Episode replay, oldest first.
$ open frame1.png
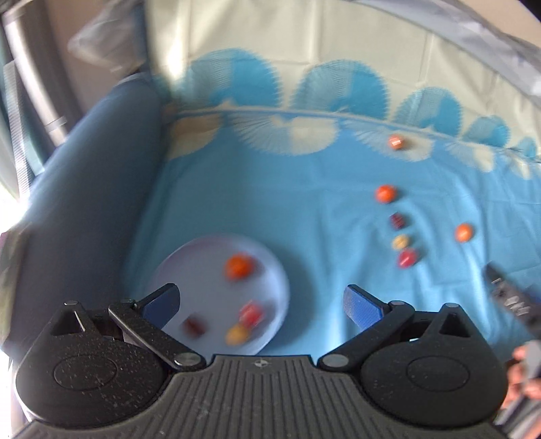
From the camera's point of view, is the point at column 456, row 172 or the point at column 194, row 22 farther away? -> The point at column 456, row 172
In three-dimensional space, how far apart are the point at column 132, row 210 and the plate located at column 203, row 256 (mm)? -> 155mm
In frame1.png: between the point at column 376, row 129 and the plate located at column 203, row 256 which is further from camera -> The point at column 376, row 129
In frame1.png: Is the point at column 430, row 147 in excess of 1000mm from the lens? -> No
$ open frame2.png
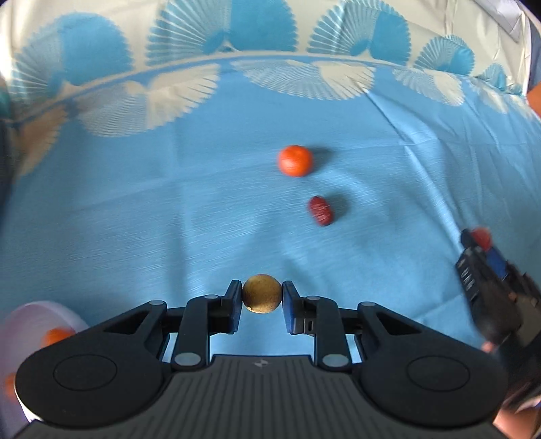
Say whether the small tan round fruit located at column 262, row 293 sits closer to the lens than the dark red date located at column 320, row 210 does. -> Yes
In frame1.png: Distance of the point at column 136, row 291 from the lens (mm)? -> 340mm
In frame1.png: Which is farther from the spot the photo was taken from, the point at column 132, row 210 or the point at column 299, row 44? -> The point at column 299, row 44
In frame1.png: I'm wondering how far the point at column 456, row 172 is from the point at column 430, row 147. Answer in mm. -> 105mm
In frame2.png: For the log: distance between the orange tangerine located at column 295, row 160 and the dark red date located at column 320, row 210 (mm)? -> 61mm
